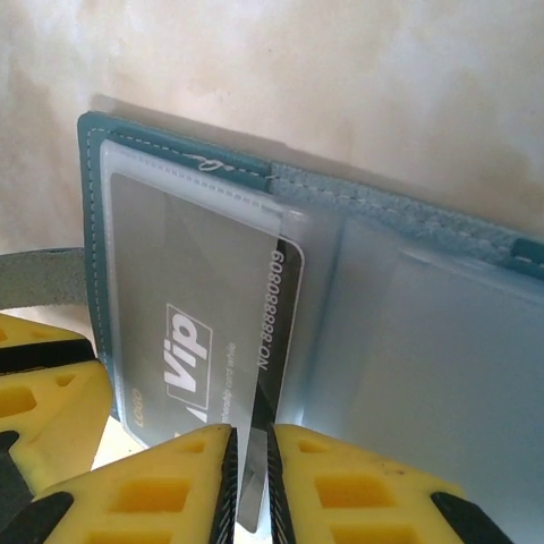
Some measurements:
Would the card at pixel (184,341) have to move leftward in the picture to reach its centre? Answer: no
Once the photo is flipped top to bottom, which side of the frame holds the holder at pixel (398,209), right or left? Answer: right
Would the holder at pixel (398,209) be on the left or right hand side of a person looking over the camera's shoulder? Answer: right
